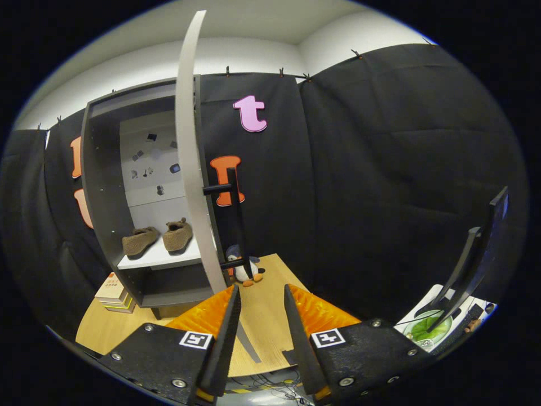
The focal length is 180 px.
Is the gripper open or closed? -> The gripper is open.
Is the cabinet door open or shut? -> Wide open
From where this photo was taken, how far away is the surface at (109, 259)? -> approximately 380 mm
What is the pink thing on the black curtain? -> Letter
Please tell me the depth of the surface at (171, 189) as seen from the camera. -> approximately 700 mm
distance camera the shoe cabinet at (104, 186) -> approximately 441 mm
